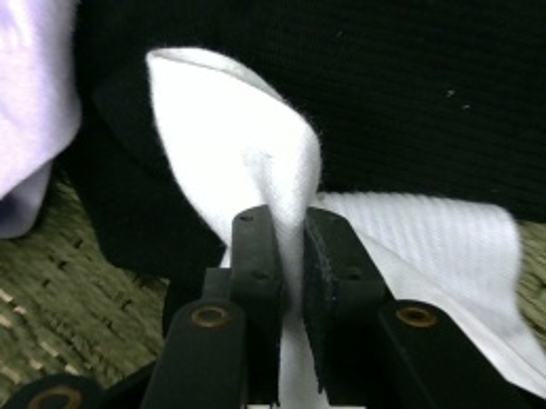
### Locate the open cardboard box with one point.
not in view

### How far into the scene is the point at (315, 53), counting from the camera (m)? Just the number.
0.139

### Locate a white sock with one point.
(264, 163)

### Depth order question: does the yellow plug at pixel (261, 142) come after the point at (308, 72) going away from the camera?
not in the image

